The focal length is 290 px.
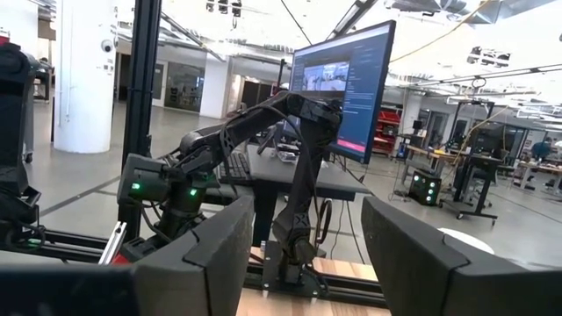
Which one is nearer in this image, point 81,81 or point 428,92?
point 81,81

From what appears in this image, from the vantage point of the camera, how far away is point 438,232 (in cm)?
7.5

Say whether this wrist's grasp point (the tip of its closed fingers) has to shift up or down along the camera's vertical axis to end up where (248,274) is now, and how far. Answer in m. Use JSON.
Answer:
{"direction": "down", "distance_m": 0.238}

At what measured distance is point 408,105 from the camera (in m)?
5.41

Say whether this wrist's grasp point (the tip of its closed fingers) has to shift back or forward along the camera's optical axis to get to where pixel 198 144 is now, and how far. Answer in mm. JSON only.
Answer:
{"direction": "forward", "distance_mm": 337}

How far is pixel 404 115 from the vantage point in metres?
5.44

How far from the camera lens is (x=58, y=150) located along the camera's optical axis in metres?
3.81

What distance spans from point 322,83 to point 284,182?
1.406 feet

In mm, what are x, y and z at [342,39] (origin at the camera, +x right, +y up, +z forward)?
(222, 432, 1026)

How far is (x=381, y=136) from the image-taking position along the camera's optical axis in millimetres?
5707

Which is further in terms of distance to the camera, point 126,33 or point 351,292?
point 126,33

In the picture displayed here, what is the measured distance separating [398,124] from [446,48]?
150.3 centimetres

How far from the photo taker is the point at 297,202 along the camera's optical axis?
0.60 metres

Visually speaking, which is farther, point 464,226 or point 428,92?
point 428,92

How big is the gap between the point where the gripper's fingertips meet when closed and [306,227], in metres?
0.51

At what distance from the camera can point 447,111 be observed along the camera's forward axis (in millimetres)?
5239

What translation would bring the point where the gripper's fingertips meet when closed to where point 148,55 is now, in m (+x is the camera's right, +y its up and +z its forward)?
(-0.263, 0.216, 0.432)

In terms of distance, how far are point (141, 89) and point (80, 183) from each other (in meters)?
3.07

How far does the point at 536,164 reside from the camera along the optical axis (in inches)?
194.12

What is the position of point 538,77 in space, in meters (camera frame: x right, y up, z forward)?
(4.280, 1.354, 4.717)

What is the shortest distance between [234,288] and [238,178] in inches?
39.91

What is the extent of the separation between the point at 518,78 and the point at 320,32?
3.43m

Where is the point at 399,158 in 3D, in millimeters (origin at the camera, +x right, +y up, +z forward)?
(2371, 13, 5697)

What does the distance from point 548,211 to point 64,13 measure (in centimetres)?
780.2

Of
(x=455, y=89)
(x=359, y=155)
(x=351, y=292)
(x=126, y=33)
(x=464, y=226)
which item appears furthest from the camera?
(x=455, y=89)

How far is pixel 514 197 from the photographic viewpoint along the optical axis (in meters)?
5.26

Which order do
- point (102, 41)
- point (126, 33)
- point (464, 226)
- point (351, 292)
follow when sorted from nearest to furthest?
point (351, 292), point (102, 41), point (464, 226), point (126, 33)
